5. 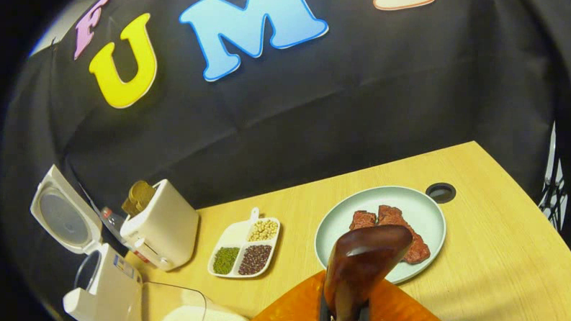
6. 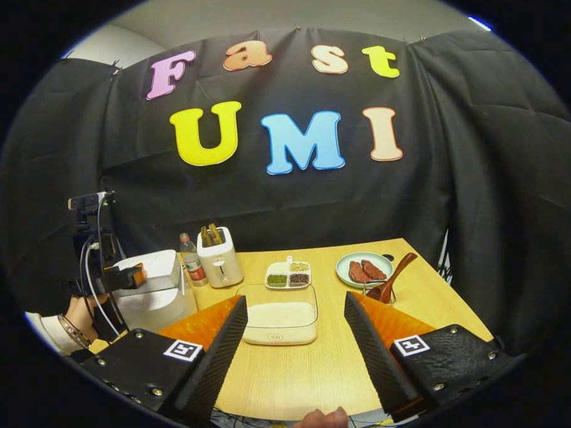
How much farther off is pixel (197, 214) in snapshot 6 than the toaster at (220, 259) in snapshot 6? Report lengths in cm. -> The distance from the camera to pixel (197, 214) in snapshot 6 minus the distance to the toaster at (220, 259) in snapshot 6 comes out to 27.8 cm.
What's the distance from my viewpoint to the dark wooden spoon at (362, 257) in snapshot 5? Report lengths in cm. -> From the look of it, the dark wooden spoon at (362, 257) in snapshot 5 is 6.7 cm from the camera.
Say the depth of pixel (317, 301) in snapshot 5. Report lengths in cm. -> From the lens, pixel (317, 301) in snapshot 5 is about 9.2 cm away.
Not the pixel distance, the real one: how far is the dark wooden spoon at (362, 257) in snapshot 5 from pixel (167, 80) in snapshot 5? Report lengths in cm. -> The distance separating the dark wooden spoon at (362, 257) in snapshot 5 and pixel (167, 80) in snapshot 5 is roughly 71.3 cm.
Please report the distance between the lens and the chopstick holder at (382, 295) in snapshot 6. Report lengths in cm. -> The image puts the chopstick holder at (382, 295) in snapshot 6 at a depth of 41.5 cm.
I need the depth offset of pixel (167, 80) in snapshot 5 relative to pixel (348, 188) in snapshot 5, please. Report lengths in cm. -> Relative to pixel (348, 188) in snapshot 5, pixel (167, 80) in snapshot 5 is further back by 11.7 cm.
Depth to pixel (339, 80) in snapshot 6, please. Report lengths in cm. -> Pixel (339, 80) in snapshot 6 lies at roughly 71.9 cm from the camera.
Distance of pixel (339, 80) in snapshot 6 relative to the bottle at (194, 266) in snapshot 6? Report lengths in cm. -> The distance separating the bottle at (194, 266) in snapshot 6 and pixel (339, 80) in snapshot 6 is roughly 106.3 cm.
